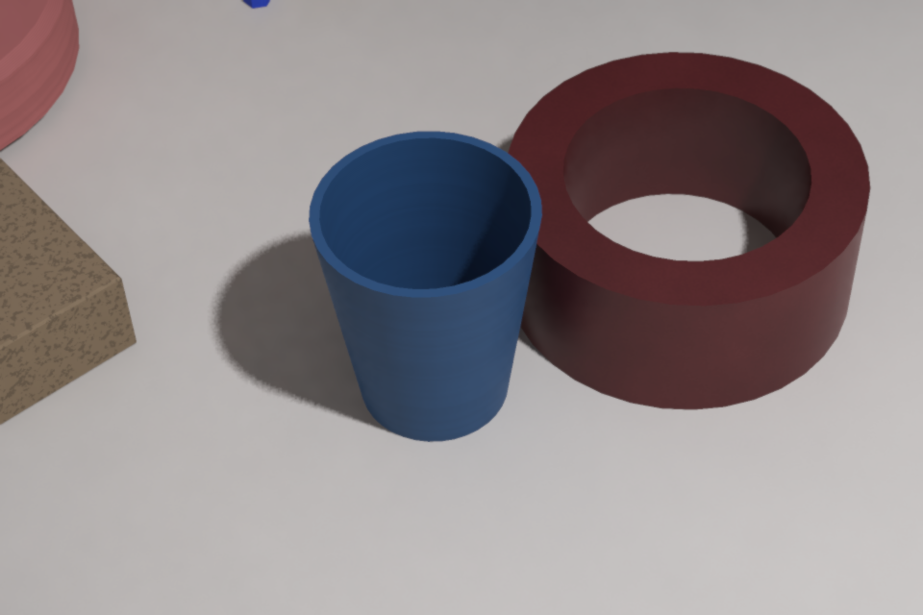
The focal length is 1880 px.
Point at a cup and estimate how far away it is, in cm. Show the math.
Pixel: (428, 240)
Edge pixels: (383, 426), (441, 131)
Span in pixels = sqrt((441 - 383)^2 + (426 - 131)^2) = 301 px
Actual span: about 9.2 cm
Distance = focal length * actual span / span in pixels = 1880 * 9.2 / 301 = 57.5 cm
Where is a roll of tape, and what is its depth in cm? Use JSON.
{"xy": [704, 152], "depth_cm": 62.1}
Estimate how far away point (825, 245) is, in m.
0.554
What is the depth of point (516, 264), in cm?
51.4
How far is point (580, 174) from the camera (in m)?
0.607
